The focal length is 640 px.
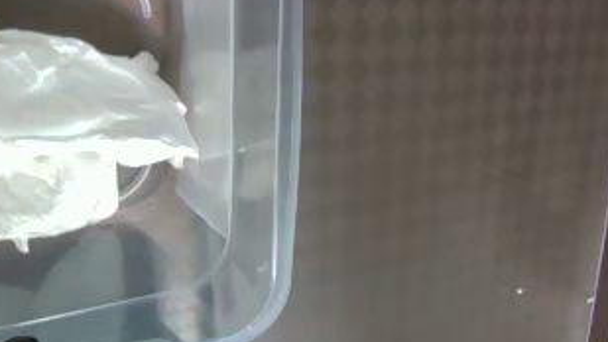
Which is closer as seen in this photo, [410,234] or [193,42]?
[193,42]

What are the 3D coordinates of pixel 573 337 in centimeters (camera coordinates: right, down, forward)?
(19.3, 11.8, 45.1)

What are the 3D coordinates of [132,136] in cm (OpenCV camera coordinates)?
(-5.5, -1.1, 20.8)

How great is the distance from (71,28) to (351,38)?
4.87 inches

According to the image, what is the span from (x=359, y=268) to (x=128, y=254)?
0.12 meters

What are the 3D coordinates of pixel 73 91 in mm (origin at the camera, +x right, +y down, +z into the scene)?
(-73, -26, 207)

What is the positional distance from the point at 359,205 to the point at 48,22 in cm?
16.9

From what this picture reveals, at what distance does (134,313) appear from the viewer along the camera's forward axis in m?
0.21

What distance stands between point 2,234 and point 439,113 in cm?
21.7

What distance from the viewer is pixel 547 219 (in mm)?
402

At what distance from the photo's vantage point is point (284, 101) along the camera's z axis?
0.19m

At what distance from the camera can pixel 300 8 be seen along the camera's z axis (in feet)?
0.59

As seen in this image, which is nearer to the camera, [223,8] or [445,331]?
[223,8]

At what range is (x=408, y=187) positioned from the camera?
0.34m

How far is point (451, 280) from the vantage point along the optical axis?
37.6 cm

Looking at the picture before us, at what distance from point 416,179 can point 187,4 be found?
16.0 cm

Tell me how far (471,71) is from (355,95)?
0.07 m

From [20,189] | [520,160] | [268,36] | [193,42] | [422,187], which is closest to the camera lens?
[268,36]

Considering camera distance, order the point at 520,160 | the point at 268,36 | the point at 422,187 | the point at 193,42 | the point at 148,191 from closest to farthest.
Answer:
the point at 268,36
the point at 193,42
the point at 148,191
the point at 422,187
the point at 520,160

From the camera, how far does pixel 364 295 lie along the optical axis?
349mm

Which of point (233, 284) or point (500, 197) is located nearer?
point (233, 284)

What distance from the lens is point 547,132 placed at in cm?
37.9

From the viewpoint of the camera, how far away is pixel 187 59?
0.815 feet
